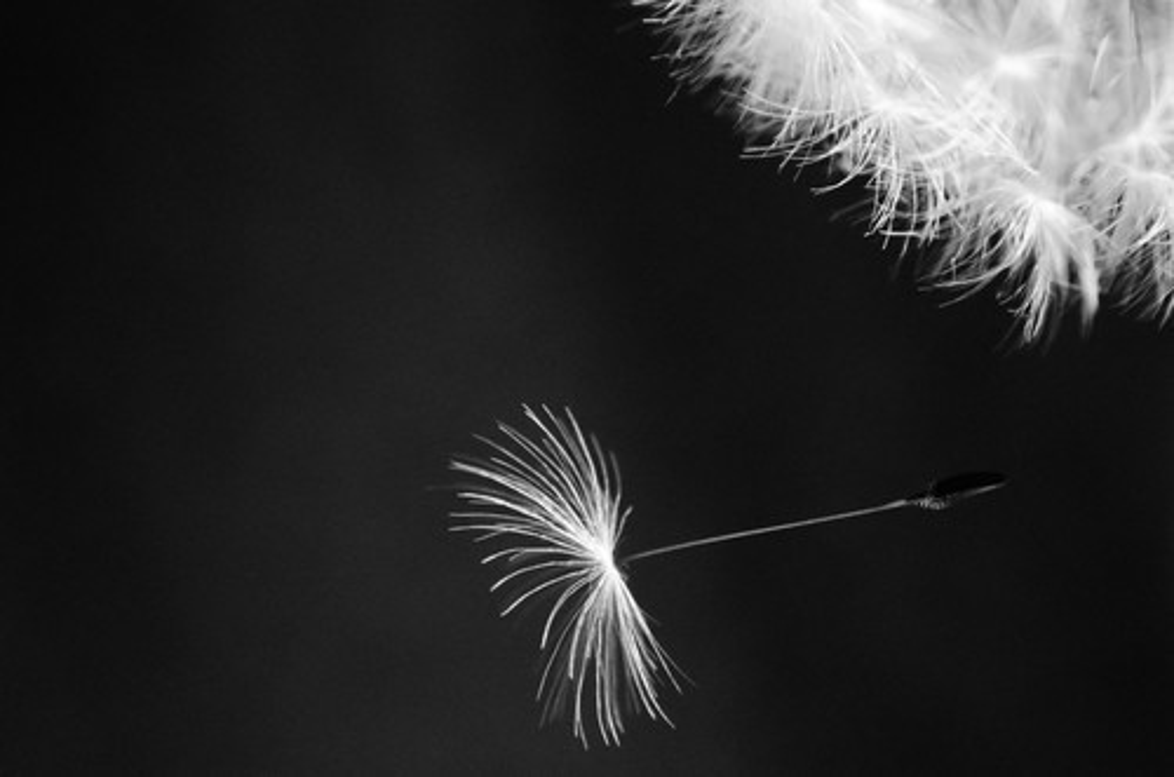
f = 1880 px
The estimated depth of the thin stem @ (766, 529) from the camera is 2.1 inches.
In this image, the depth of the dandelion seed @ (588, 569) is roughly 2.2 inches.
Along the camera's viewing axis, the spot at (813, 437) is 2.3 inches out.
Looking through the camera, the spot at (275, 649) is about 2.3 inches away.
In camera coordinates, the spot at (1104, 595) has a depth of 2.4 inches.
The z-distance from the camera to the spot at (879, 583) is 2.3 inches.
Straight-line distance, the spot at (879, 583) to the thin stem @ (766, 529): 0.3 inches.
